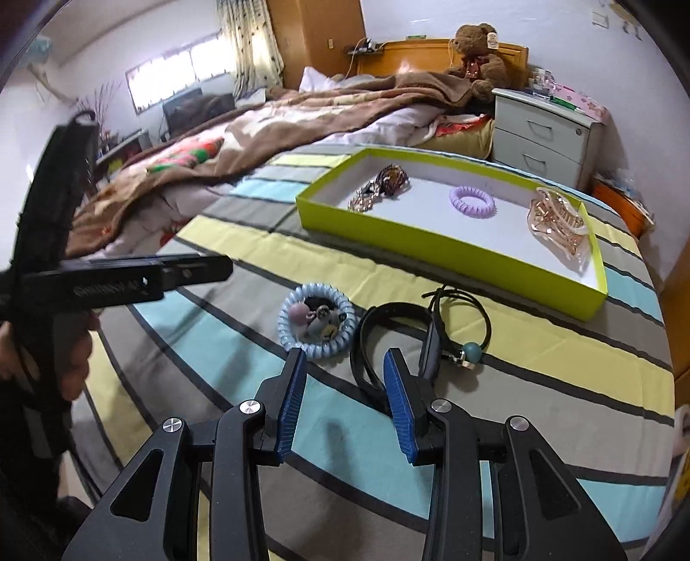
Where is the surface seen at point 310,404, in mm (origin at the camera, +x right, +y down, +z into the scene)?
(-18, 66, 142)

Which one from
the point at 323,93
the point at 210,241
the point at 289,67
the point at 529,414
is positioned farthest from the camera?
the point at 289,67

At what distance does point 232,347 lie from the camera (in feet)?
0.571

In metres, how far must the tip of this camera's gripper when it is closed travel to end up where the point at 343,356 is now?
0.031

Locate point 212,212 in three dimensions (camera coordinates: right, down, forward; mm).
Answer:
(-177, -104, 319)

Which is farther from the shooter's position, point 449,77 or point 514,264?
point 449,77

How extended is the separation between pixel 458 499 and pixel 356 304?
15.0 centimetres

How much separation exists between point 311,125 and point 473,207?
0.714 metres

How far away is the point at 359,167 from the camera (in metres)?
0.307

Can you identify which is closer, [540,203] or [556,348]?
[556,348]

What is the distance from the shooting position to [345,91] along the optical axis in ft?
3.594

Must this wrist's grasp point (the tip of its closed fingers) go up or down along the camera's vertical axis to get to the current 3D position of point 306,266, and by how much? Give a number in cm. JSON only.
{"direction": "up", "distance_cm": 5.6}

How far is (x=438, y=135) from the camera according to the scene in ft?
2.501

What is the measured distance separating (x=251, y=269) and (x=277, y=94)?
204.8 cm

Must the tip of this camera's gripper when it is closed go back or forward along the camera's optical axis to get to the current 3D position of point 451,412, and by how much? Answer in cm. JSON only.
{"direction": "back", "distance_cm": 5.6}

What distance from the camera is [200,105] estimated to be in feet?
5.559

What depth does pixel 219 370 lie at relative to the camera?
162 millimetres

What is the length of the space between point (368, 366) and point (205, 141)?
3.167 feet

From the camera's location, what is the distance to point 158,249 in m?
0.540

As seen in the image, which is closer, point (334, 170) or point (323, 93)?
point (334, 170)

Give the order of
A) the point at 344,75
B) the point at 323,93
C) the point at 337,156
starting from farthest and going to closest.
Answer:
the point at 344,75 → the point at 323,93 → the point at 337,156

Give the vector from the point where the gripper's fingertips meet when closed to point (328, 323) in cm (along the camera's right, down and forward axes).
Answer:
(-1.0, -1.7, 2.9)

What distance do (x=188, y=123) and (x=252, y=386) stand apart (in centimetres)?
255.3

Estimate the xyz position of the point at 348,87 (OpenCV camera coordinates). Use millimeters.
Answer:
(29, -1109, 1146)

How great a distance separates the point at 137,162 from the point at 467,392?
207.3 cm

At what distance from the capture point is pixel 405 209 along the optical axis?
25.1 centimetres

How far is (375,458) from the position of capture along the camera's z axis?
117mm
